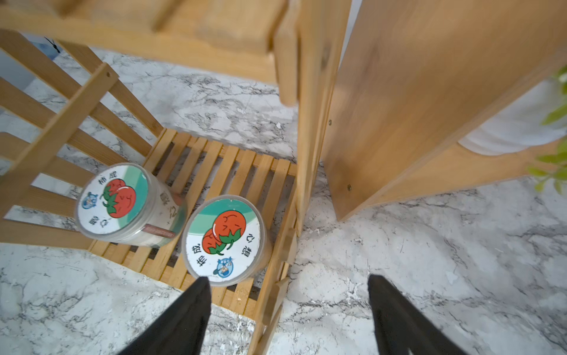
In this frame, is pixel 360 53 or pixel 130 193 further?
pixel 130 193

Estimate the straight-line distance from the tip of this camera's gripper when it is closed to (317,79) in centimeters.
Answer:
8.6

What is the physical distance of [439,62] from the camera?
0.382 ft

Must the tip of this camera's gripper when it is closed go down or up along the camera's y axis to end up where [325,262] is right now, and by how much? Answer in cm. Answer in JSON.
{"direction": "down", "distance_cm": 6.5}

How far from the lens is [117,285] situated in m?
0.286

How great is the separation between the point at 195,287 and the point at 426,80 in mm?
169

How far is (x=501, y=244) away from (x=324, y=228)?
0.830ft

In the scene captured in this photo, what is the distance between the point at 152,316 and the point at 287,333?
18.4 cm

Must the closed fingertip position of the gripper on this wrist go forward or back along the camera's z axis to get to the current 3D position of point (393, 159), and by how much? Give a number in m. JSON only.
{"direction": "forward", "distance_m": 0.071}

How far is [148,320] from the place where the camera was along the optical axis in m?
0.268

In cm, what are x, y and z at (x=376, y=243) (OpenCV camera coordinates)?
(13.6, 9.2, 29.2)

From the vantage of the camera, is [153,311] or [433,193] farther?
[153,311]

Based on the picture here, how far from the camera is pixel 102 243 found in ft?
0.945

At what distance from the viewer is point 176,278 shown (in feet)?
0.876

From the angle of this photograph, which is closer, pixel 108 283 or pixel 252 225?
pixel 252 225

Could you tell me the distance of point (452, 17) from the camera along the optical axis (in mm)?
106

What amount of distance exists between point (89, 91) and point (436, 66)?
0.349 m

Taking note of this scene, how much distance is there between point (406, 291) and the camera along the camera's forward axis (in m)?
0.268

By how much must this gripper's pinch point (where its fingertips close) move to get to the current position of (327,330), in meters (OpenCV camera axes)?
(0.054, 0.135, 0.160)

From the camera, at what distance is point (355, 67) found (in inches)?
8.24

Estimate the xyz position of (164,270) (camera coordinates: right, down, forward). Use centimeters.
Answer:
(-16.6, 12.1, 27.4)

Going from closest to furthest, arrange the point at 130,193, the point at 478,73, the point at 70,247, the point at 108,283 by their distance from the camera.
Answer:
the point at 478,73 → the point at 130,193 → the point at 70,247 → the point at 108,283

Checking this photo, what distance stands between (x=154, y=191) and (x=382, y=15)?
0.278 meters

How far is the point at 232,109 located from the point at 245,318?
332 millimetres

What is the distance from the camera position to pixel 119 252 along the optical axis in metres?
0.282

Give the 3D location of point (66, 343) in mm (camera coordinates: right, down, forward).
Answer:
(-289, 206, 262)

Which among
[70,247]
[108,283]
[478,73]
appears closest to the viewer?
[478,73]
